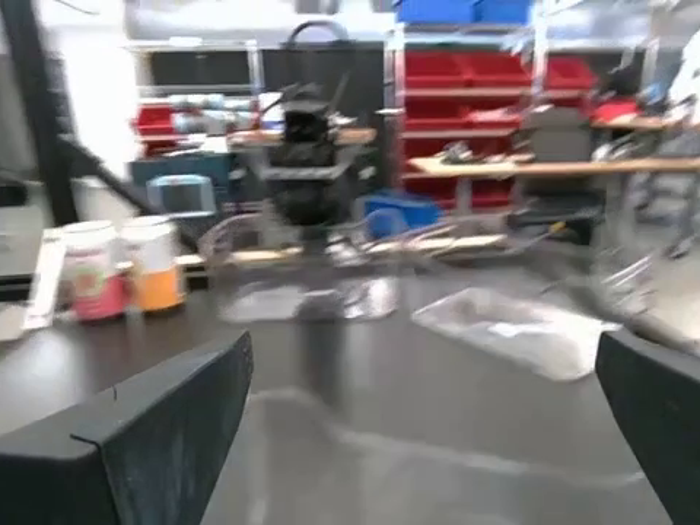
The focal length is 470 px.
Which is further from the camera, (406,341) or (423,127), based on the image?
(423,127)

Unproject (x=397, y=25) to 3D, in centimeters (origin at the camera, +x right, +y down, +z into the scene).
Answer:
(32.3, -159.6, 316.5)

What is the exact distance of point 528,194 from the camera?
2550mm

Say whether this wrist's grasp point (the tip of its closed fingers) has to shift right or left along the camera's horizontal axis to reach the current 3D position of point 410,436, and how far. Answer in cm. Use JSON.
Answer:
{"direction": "right", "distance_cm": 3.3}

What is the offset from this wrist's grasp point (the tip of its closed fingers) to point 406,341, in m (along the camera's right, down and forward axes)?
(0.048, 0.074, 0.442)

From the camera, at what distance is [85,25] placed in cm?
338.9

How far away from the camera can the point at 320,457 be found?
0.375 metres

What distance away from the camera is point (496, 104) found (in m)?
3.192

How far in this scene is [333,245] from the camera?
751 millimetres

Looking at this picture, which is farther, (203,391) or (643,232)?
(643,232)

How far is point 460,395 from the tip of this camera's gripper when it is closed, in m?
0.362

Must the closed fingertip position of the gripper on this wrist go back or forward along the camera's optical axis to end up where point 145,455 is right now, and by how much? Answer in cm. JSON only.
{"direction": "back", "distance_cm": 4.0}

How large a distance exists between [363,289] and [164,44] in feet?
11.196

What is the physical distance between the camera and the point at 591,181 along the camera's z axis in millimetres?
2535

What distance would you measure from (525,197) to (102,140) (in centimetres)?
297.8

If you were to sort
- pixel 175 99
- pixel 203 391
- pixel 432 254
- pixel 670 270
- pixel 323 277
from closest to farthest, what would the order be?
pixel 203 391 → pixel 323 277 → pixel 432 254 → pixel 670 270 → pixel 175 99

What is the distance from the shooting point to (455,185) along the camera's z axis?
9.139 ft

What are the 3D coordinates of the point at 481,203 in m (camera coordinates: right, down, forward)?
(0.776, -0.346, 2.728)

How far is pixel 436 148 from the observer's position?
3137 mm

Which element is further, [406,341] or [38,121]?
[38,121]

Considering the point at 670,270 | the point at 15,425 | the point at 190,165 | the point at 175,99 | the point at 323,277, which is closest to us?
the point at 15,425

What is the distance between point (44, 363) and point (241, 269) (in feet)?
0.783

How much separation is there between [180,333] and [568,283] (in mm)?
556

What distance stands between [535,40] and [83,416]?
12.446 feet

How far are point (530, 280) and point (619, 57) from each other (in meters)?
3.397

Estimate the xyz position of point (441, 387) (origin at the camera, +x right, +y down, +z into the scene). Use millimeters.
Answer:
(90, 122, 457)

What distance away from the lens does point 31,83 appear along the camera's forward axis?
0.727 m
